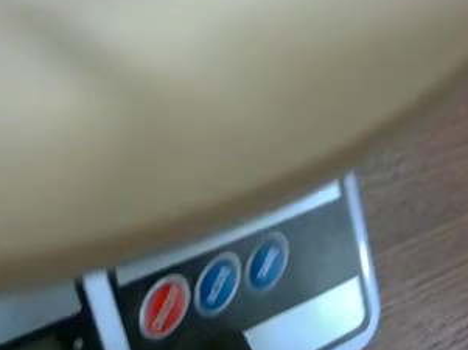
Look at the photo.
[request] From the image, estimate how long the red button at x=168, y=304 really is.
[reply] 0.016 meters.
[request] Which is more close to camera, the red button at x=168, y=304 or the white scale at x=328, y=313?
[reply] The red button.
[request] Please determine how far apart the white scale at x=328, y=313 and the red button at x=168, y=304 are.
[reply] 0.047 meters.
